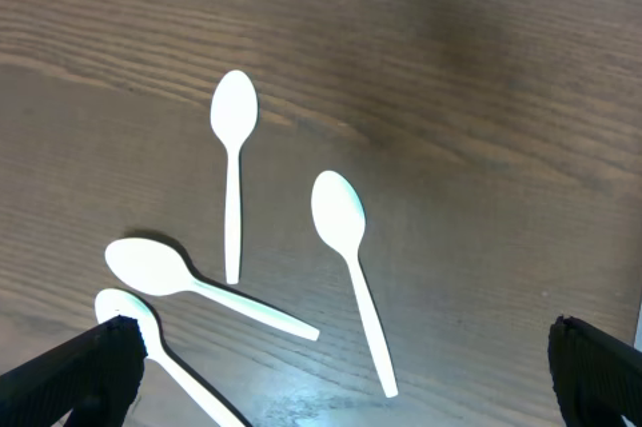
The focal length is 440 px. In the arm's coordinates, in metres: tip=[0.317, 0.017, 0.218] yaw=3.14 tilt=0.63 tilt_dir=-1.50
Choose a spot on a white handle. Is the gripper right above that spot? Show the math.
White handle: pixel (371, 324)
Spot straight below the gripper: (355, 286)
Offset right in the image ≈ 0.012 m
Offset up in the image ≈ -0.027 m
Image right, in the arm's axes = (cos(yaw), sin(yaw)) = (cos(3.14), sin(3.14)) = (-1.000, 0.002)
Image up, in the arm's axes = (-sin(yaw), cos(yaw)) = (-0.002, -1.000)
Move = offset right × image right + offset up × image up = 0.012 × (-1.000, 0.002) + (-0.027) × (-0.002, -1.000) = (-0.012, 0.027) m
Target = tip + move = (0.317, 0.017) + (-0.012, 0.027) = (0.305, 0.044) m
Length of the move = √((-0.012)² + 0.027²) = 0.030 m
Lined up (within 0.02 m)? 0.030 ≥ 0.02, so no
